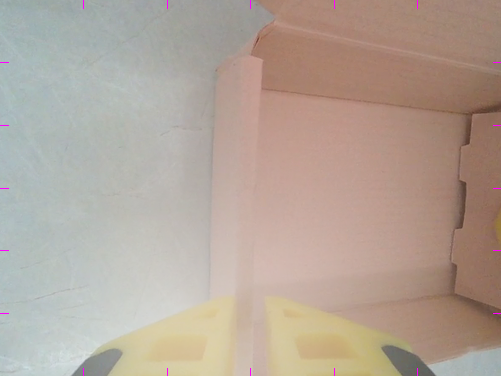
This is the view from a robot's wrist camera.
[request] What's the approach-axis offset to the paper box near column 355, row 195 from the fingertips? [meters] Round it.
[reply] 0.06
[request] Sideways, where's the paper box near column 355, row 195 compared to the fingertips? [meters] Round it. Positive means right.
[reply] +0.05
